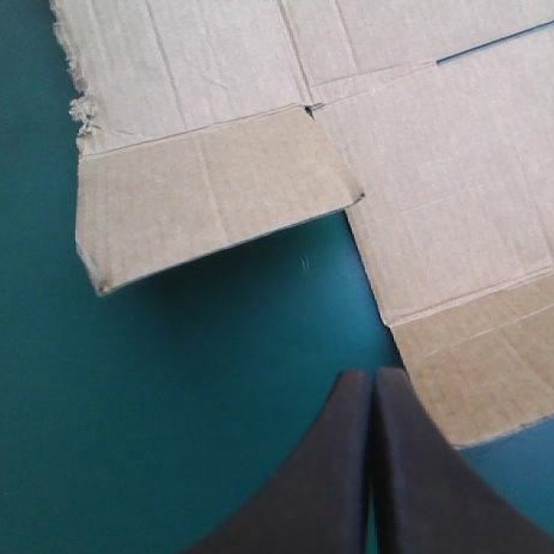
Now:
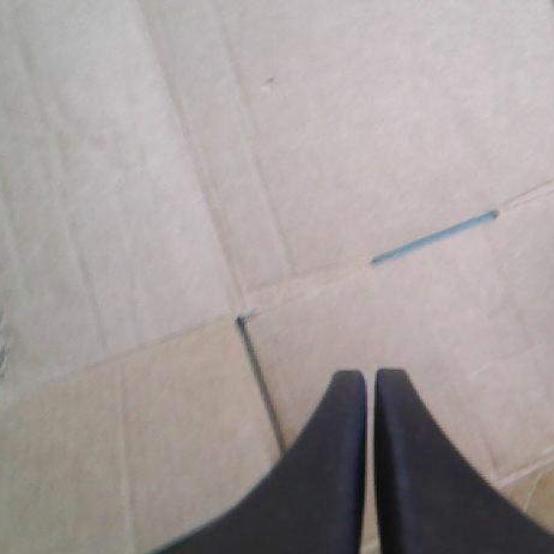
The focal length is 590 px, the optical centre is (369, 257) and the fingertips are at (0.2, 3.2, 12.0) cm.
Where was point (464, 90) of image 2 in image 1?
out of view
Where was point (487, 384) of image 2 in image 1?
[548, 177]
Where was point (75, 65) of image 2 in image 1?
out of view
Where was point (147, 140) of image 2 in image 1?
out of view
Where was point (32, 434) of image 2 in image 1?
[122, 173]
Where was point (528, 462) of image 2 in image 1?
out of view
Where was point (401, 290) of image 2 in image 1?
[466, 87]
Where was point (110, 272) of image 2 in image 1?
[187, 53]
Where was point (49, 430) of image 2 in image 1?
[138, 171]
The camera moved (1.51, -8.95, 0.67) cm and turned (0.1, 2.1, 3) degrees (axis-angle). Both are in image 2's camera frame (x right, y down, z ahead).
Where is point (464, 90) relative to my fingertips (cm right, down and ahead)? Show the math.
In image 1: out of view, so can't triangulate
Depth ≈ 26.5 cm
Right of the camera = (x − centre x) × depth ÷ focal length = (464 − 369) × 26.5 ÷ 590 = 4.3 cm
Down from the camera = (y − centre y) × depth ÷ focal length = (90 − 257) × 26.5 ÷ 590 = -7.5 cm
Offset = (right, down, depth) − fingertips = (4.3, -7.5, 26.5) − (0.2, 3.2, 12.0) = (4.1, -10.7, 14.5) cm
Would closing now pinch that exact spot? no
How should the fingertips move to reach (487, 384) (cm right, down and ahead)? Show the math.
In image 1: (548, 177)
Lens distortion: small
With the camera's turn undone = (548, 177) rotated by (-0.1, -2.1, -3) degrees = (520, 170)
Disparity in y = 170 − 384 = -214 px
Pixels from centre = 170 − 257 = -87 px
Depth = (focal length × move down − pixels from centre × move ahead) ÷ disparity = (590 × (-8.95) − (-87) × 0.67) ÷ (-214) = (-5280.5 − (-58.29)) ÷ (-214) = -5222.21 ÷ (-214) = 24.4 cm
Right of the camera = (x − centre x) × depth ÷ focal length = (487 − 369) × 24.4 ÷ 590 = 4.9 cm
Down from the camera = (y − centre y) × depth ÷ focal length = (384 − 257) × 24.4 ÷ 590 = 5.3 cm
Offset = (right, down, depth) − fingertips = (4.9, 5.3, 24.4) − (0.2, 3.2, 12.0) = (4.7, 2.1, 12.4) cm
Would closing now pinch that exact spot? no
